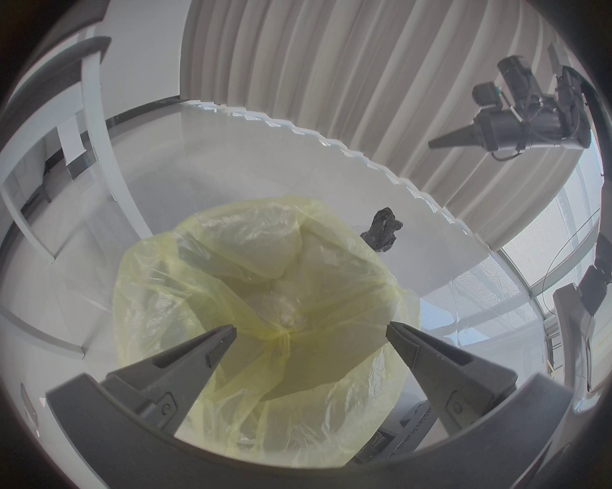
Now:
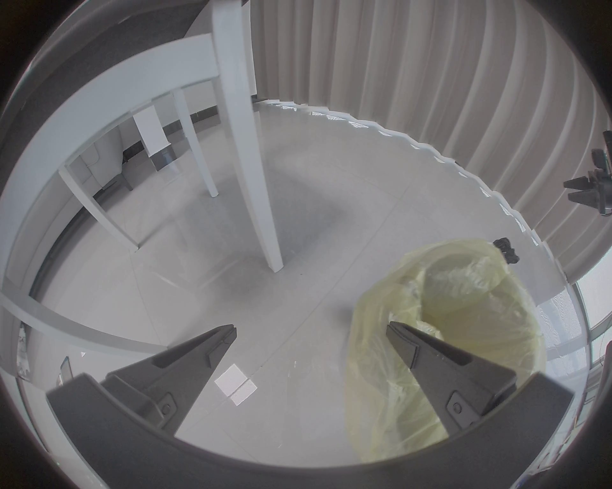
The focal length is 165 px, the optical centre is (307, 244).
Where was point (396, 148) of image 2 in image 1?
[304, 144]
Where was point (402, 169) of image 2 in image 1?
[303, 162]
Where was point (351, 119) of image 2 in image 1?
[267, 118]
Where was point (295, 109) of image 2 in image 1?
[215, 109]
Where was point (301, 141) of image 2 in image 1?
[209, 141]
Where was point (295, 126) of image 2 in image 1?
[209, 126]
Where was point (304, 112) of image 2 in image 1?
[223, 112]
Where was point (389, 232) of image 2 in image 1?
hidden
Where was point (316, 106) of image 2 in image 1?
[234, 106]
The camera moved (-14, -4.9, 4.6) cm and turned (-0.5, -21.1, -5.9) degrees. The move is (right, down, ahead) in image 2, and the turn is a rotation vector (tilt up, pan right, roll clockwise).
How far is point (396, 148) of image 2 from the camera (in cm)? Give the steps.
In image 1: (304, 144)
Lens distortion: too large to triangulate
Depth ≈ 79.6 cm
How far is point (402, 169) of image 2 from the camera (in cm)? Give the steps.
In image 1: (303, 162)
Lens distortion: too large to triangulate
Depth ≈ 65.9 cm
